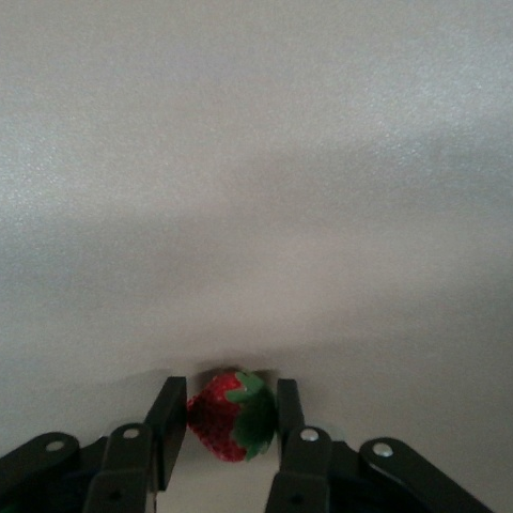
Could you tell me whether the strawberry would fit into a gap 6 cm wide? Answer yes or no.
yes
Find the distance between the strawberry and the camera. Report lengths in cm.
14.2 cm
